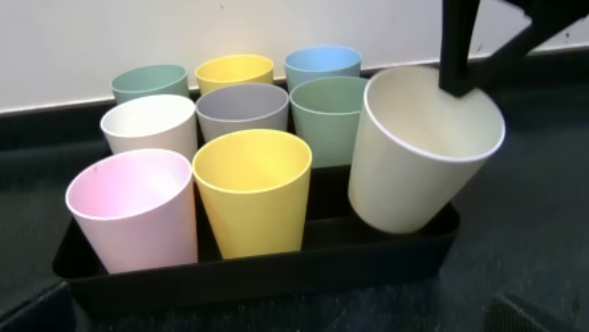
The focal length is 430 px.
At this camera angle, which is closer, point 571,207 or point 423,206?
point 423,206

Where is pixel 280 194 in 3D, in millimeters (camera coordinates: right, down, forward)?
(-8, 16, 237)

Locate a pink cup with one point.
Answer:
[133,211]

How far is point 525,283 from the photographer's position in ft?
0.935

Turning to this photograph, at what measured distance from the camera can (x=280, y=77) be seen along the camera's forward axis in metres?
0.480

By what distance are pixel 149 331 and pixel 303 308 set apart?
0.319ft

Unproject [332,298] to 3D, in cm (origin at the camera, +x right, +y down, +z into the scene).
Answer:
(2.4, 8.5, 27.7)

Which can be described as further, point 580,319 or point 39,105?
point 39,105

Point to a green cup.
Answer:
(329, 113)

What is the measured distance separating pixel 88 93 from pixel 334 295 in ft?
1.141

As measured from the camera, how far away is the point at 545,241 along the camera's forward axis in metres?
0.318

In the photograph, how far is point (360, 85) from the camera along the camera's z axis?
1.182 ft

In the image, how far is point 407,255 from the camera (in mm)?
268

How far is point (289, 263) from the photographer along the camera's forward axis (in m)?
0.255

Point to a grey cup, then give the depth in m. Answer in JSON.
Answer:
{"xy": [242, 109], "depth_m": 0.362}

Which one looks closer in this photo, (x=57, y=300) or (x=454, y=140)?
(x=57, y=300)

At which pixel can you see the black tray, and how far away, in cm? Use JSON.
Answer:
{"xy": [236, 282], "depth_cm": 25.8}

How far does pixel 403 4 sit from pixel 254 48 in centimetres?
16.5

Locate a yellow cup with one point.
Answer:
[254,190]

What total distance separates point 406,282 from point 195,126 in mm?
186

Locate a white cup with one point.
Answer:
(147, 126)

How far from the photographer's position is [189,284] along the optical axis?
0.253 meters

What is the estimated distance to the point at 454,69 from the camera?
0.241 metres
